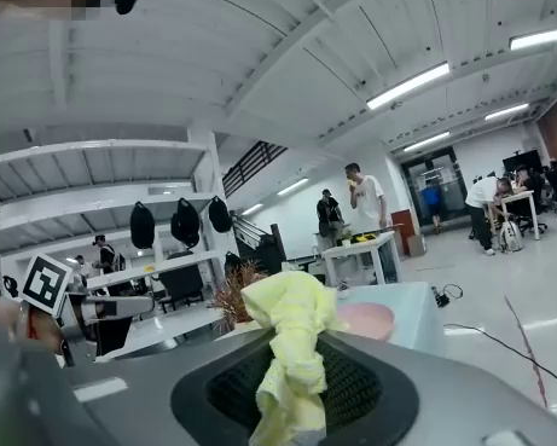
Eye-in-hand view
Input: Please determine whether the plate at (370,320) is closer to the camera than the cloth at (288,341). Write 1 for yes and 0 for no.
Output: 0
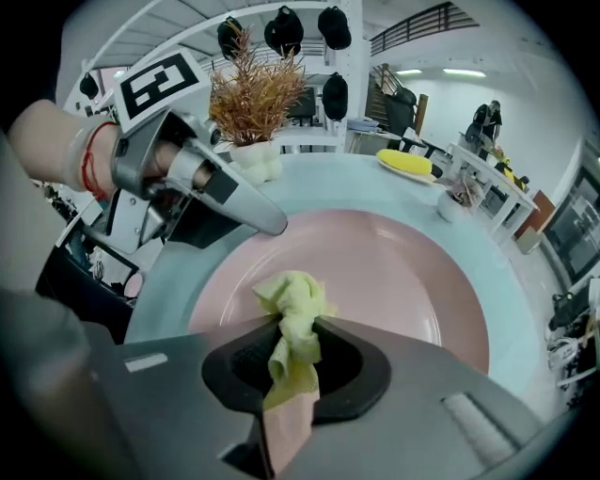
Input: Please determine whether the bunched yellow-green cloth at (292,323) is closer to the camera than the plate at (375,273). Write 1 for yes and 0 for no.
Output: 1
